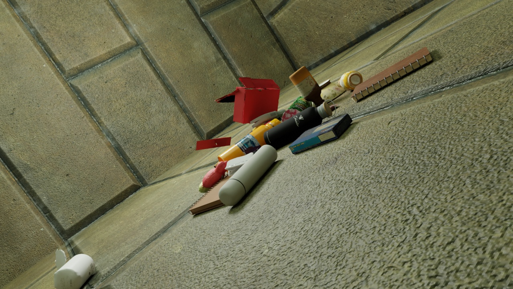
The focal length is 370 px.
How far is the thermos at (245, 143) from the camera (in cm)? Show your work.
Opposite edges: (220, 162), (277, 118)
Real size parallel to the image plane ≈ 23.0 cm
Size in the image = √((277 − 220)² + (162 − 118)²) = 72 px
Depth = focal length × real size ÷ size in the image = 370 × 23.0 ÷ 72 = 118.2 cm
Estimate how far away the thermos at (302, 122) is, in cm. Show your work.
Opposite edges: (266, 144), (330, 107)
Real size parallel to the image plane ≈ 21.4 cm
Size in the image = √((330 − 266)² + (144 − 107)²) = 74 px
Depth = focal length × real size ÷ size in the image = 370 × 21.4 ÷ 74 = 107.0 cm
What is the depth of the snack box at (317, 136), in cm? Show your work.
Opposite edges: (289, 148), (352, 121)
Real size parallel to the image plane ≈ 16.4 cm
Size in the image = √((352 − 289)² + (148 − 121)²) = 69 px
Depth = focal length × real size ÷ size in the image = 370 × 16.4 ÷ 69 = 87.9 cm
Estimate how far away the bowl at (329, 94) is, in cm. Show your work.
Opposite edges: (307, 100), (341, 86)
Real size parallel to the image plane ≈ 13.7 cm
Size in the image = √((341 − 307)² + (100 − 86)²) = 37 px
Depth = focal length × real size ÷ size in the image = 370 × 13.7 ÷ 37 = 137.0 cm
